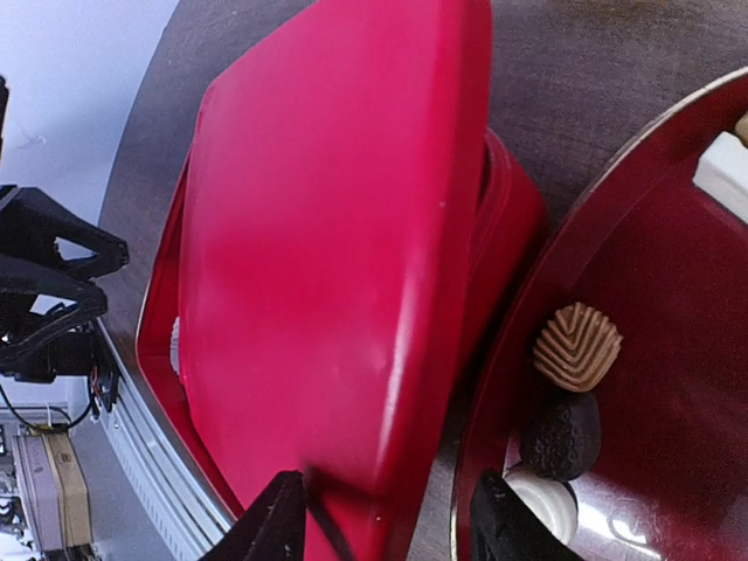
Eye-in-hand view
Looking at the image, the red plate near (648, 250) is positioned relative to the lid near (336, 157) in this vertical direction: down.
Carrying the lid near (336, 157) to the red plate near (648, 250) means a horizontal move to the right in the frame.
